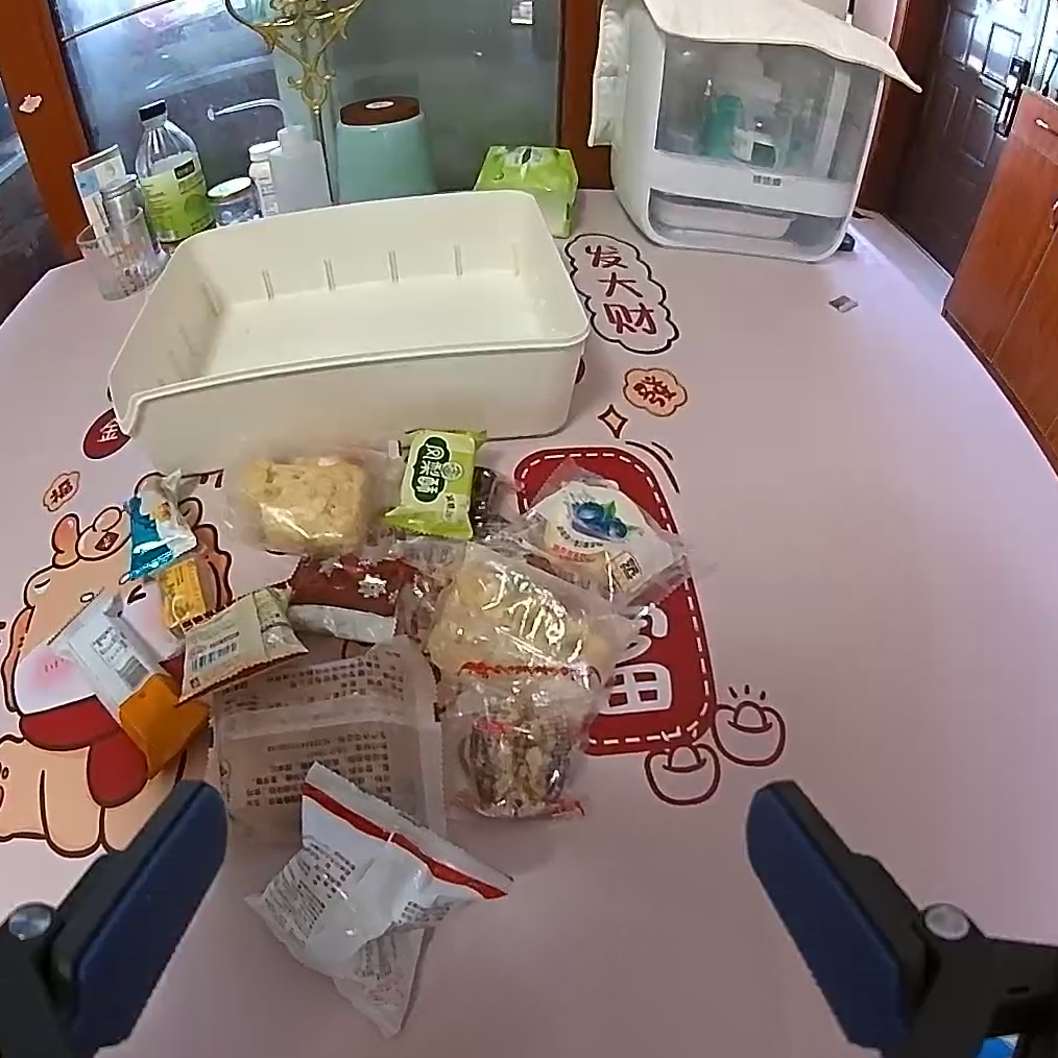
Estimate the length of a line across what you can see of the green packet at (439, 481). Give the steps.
Actual size: about 4.0 cm
Edge pixels: (402, 477), (472, 486)
Apparent size = sqrt((472 - 402)^2 + (486 - 477)^2) = 71 px
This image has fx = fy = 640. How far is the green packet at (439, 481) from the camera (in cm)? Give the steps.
Depth = focal length * actual size / apparent size = 640 * 4.0 / 71 = 36.1 cm
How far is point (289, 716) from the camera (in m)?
0.271
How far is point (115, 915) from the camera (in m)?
0.067
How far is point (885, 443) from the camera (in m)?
0.420
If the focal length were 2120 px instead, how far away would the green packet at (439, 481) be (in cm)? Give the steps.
Depth = focal length * actual size / apparent size = 2120 * 4.0 / 71 = 119.4 cm
